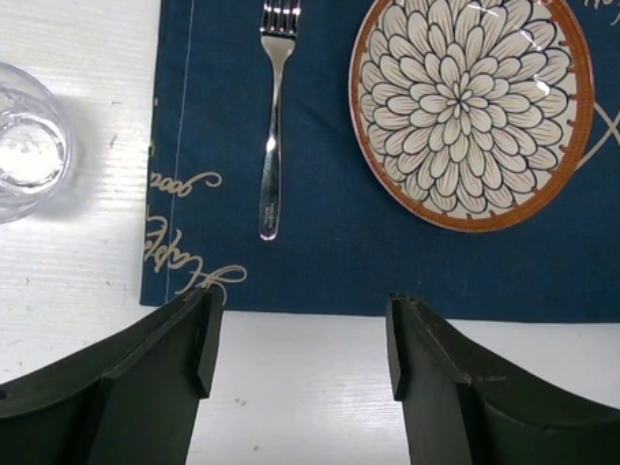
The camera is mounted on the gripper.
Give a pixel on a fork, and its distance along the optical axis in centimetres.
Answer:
column 275, row 117, 39.4 centimeters
